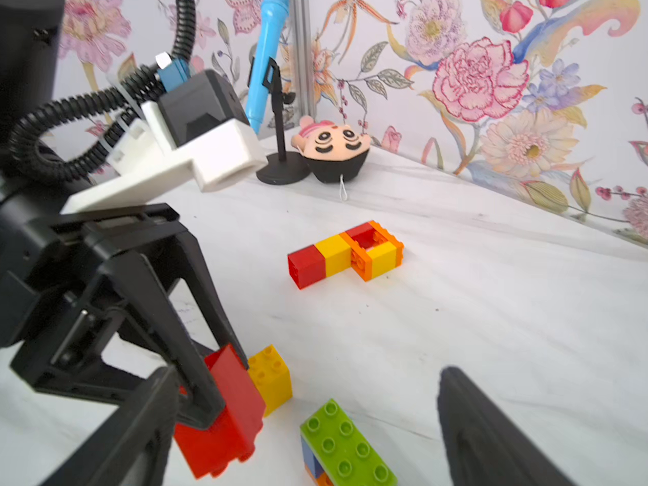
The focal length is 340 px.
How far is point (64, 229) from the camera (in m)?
0.143
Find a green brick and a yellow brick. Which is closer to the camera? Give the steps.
Green brick: pixel (350, 460), depth ≈ 22.7 cm
Yellow brick: pixel (268, 370), depth ≈ 30.2 cm
Depths: 22.7 < 30.2
Closer: green brick
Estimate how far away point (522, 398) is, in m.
0.309
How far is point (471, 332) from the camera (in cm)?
36.7
